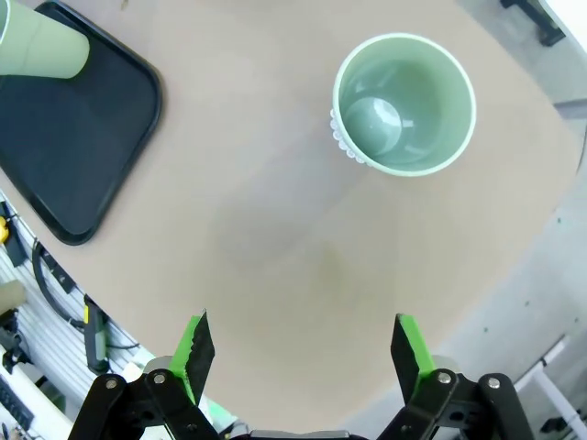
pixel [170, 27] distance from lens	31.8 cm
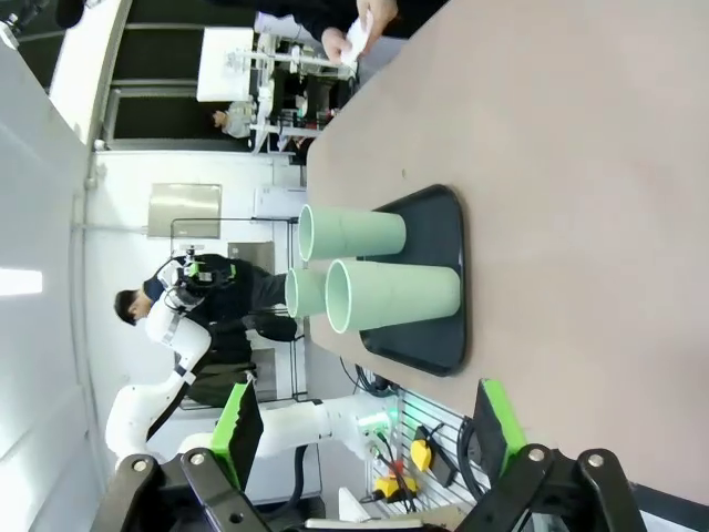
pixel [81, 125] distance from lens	317.5 cm
